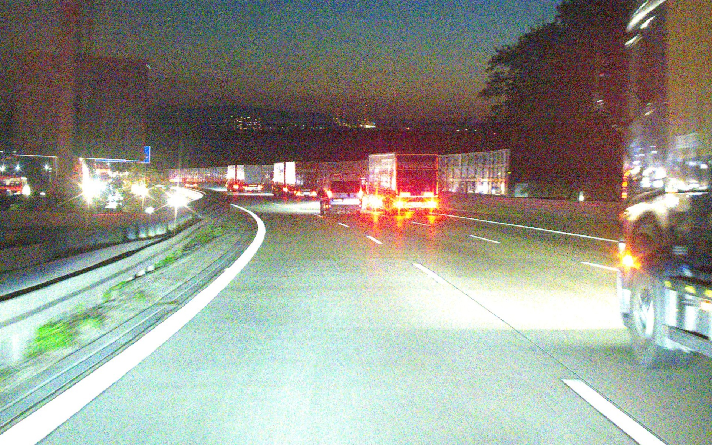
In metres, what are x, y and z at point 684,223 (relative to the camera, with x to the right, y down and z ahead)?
(2.61, 0.04, 10.04)

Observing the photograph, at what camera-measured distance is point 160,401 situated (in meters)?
9.58

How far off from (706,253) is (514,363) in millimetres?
2717

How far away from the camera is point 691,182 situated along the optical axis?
9976 mm

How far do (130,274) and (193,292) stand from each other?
347 cm

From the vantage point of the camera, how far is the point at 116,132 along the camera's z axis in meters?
22.6

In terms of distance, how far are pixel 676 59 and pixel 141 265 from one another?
10084mm

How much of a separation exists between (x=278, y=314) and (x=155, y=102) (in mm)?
7380

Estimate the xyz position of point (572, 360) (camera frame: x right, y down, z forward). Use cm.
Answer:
(205, 133, 1195)

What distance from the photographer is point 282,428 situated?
8.43 meters

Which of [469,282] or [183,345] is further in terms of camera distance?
[469,282]

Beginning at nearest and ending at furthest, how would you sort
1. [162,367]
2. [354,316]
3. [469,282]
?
[162,367] < [354,316] < [469,282]

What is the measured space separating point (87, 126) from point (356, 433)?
47.4ft

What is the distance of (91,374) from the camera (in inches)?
439

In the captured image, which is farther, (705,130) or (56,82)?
(56,82)

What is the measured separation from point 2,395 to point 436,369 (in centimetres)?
377

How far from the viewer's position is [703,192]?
387 inches

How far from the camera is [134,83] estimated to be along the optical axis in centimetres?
2261

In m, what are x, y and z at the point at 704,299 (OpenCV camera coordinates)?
(2.61, 0.60, 9.46)

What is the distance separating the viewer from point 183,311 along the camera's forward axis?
56.7 feet

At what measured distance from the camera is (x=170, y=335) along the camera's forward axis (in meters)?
14.1

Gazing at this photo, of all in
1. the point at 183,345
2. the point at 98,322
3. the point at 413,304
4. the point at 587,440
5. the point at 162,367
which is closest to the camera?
the point at 587,440
